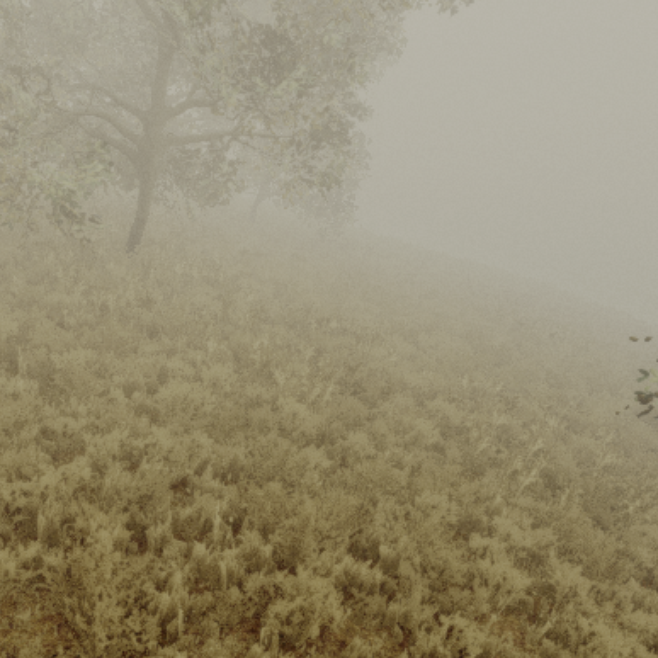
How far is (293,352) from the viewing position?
426 inches

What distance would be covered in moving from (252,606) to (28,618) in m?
1.75

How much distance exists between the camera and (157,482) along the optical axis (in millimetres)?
5146

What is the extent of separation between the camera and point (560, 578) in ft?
18.4

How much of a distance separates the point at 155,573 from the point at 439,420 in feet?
19.4

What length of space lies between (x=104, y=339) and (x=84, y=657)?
18.6ft

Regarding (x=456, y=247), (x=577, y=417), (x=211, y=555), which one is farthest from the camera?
(x=456, y=247)

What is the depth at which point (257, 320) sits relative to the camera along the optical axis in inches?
455

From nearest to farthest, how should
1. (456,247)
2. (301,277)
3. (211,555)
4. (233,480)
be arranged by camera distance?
(211,555)
(233,480)
(301,277)
(456,247)

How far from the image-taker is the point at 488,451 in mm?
8839

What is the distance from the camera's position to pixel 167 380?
7811 mm

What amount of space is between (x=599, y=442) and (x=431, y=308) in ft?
33.0

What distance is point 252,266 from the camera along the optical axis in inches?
659

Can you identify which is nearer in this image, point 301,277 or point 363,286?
point 301,277

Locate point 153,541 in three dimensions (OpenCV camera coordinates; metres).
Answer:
(-1.61, 1.95, 4.75)

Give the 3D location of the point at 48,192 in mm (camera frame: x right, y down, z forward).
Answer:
(-4831, -2298, 9498)

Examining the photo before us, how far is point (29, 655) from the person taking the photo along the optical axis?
3.56 meters

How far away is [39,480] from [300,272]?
13.5 m

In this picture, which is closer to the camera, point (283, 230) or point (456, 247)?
point (283, 230)

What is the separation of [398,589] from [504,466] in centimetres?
350

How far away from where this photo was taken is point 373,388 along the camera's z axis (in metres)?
9.51

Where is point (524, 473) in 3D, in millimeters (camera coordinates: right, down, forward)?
(2814, 2106, 7760)

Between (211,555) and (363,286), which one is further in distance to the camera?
(363,286)
